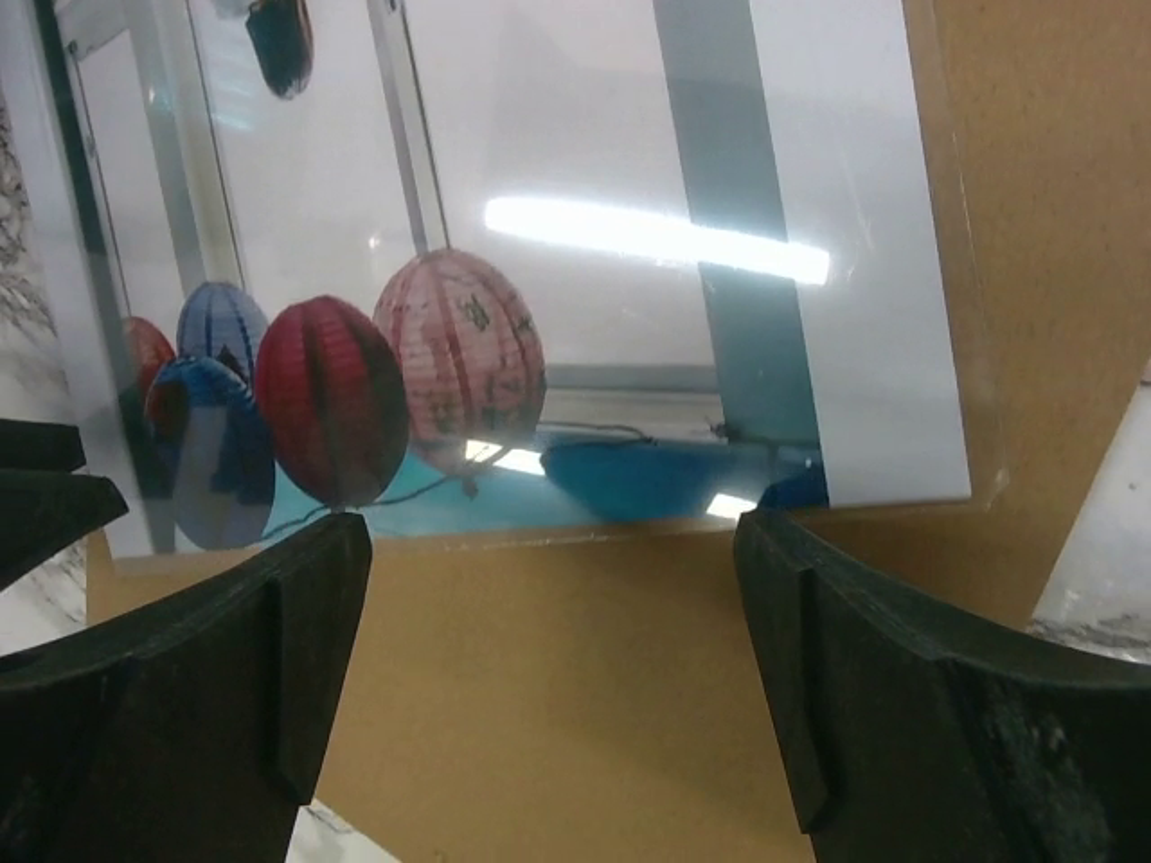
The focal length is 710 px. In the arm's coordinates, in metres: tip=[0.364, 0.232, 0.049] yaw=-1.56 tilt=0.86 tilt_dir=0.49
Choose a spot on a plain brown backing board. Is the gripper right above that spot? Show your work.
Plain brown backing board: at (553, 702)
Spot straight below the gripper: (608, 502)
Offset right in the image: about -0.019 m
Offset up in the image: about -0.058 m
Image right, in the arm's axes = (cos(yaw), sin(yaw)) = (cos(-1.56), sin(-1.56)) = (0.011, -1.000)
Image up, in the arm's axes = (-sin(yaw), cos(yaw)) = (1.000, 0.011)
Move = offset right * image right + offset up * image up = -0.019 * (0.011, -1.000) + (-0.058) * (1.000, 0.011) = (-0.058, 0.018) m
Target = tip + move = (0.364, 0.232) + (-0.058, 0.018) = (0.306, 0.250) m
Distance to move = sqrt((-0.058)^2 + 0.018^2) = 0.061 m
Lined up (within 0.02 m)? 0.061 >= 0.02, so no
